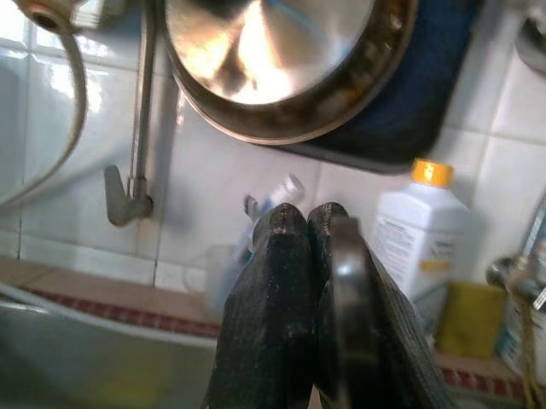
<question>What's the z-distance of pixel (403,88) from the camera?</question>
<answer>It's 0.354 meters away.</answer>
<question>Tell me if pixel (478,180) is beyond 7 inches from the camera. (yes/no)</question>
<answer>yes</answer>
